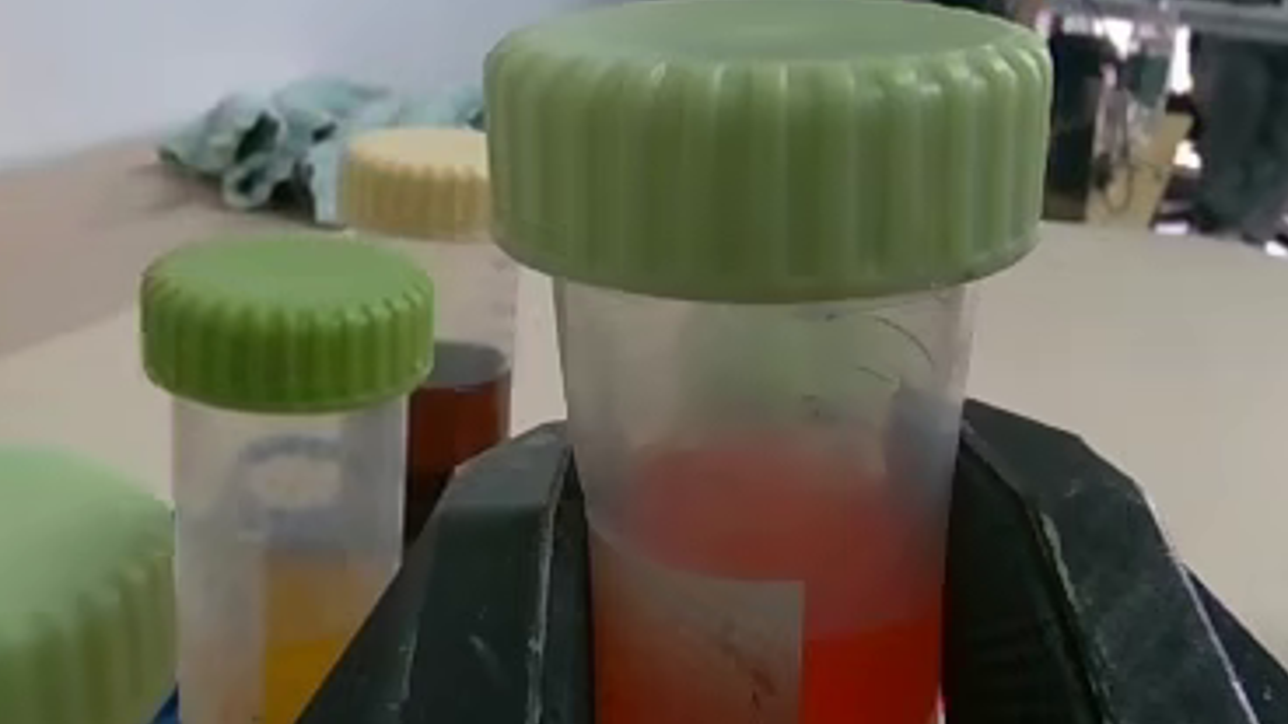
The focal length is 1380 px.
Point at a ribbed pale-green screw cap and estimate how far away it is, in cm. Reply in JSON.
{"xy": [729, 148], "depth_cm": 7.0}
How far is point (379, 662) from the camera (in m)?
0.071
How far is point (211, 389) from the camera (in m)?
0.155
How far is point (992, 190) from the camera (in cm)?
7.4
